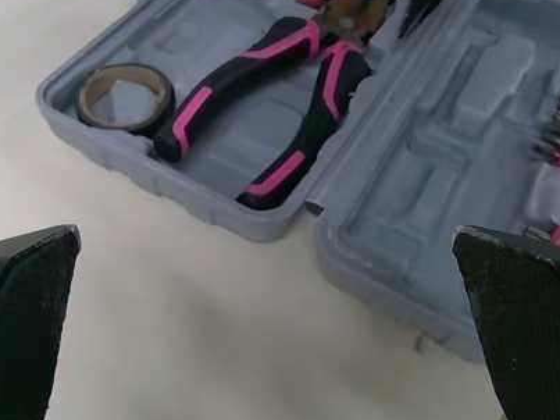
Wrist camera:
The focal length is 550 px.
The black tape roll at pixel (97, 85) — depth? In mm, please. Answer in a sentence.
The distance from the camera to the black tape roll at pixel (97, 85) is 239 millimeters.

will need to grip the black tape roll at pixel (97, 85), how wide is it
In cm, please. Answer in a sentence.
The estimated width of the black tape roll at pixel (97, 85) is 4.1 centimeters.

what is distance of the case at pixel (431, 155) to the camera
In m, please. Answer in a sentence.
Looking through the camera, the case at pixel (431, 155) is about 0.217 meters away.

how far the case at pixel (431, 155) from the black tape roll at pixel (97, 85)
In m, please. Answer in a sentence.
The estimated distance from the black tape roll at pixel (97, 85) to the case at pixel (431, 155) is 0.143 meters.

